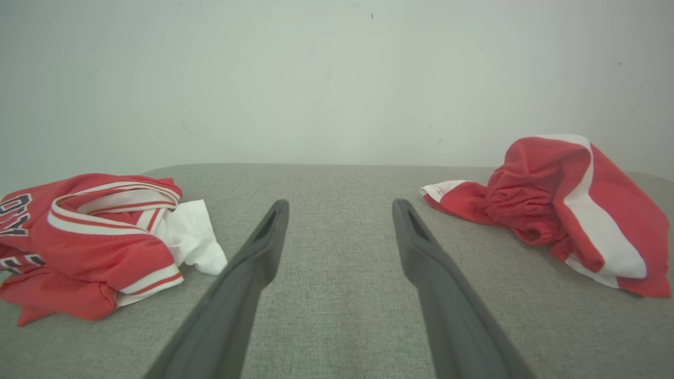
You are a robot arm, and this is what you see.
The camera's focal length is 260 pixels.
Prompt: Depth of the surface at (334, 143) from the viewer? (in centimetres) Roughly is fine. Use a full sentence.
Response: The camera sees the surface at (334, 143) at a depth of 60 centimetres.

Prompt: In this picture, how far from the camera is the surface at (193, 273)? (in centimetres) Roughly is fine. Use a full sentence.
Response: The camera is separated from the surface at (193, 273) by 23 centimetres.

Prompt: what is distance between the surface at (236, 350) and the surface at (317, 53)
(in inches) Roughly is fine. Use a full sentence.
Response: The 3D distance between the surface at (236, 350) and the surface at (317, 53) comes to 22 inches.

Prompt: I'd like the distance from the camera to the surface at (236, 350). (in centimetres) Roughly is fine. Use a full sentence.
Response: The surface at (236, 350) appears at a camera distance of 6 centimetres.

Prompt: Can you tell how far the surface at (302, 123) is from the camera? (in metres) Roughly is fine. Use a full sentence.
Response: The estimated depth of the surface at (302, 123) from the camera is 0.58 metres.

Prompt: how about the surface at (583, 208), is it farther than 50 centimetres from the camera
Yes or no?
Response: No.

